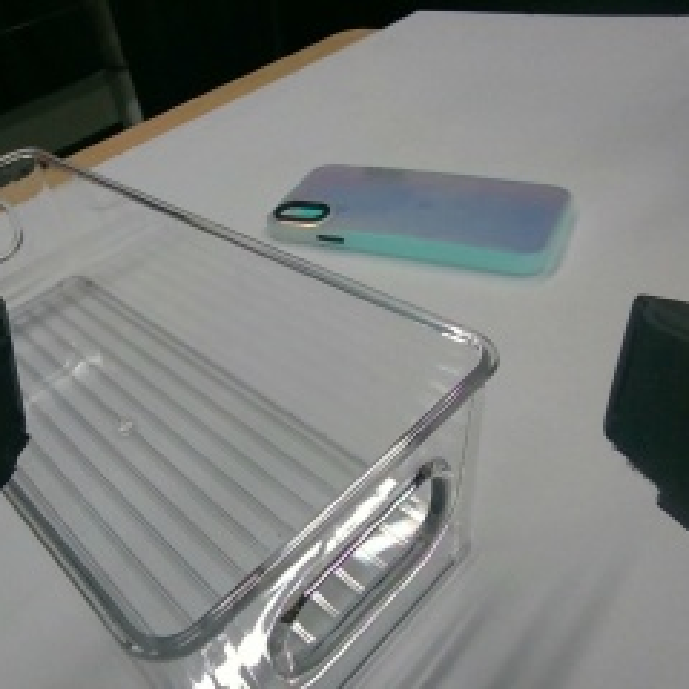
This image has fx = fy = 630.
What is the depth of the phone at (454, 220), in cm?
33.4
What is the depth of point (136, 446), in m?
0.236
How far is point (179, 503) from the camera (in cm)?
21.2
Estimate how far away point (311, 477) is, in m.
0.212
